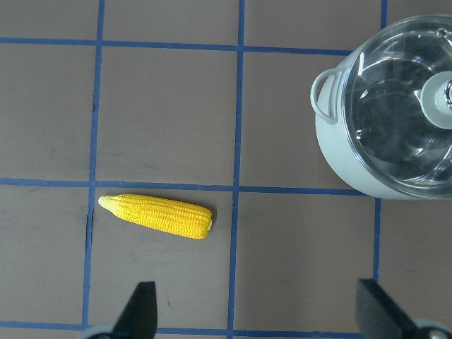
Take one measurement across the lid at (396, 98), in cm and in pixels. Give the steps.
Physical size: about 21.6 cm
Opposite edges: (396, 22), (396, 190)
Apparent size = 190 - 22 = 168 px
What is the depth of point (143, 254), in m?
0.54
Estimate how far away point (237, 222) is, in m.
0.55
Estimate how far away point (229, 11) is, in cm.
55.9
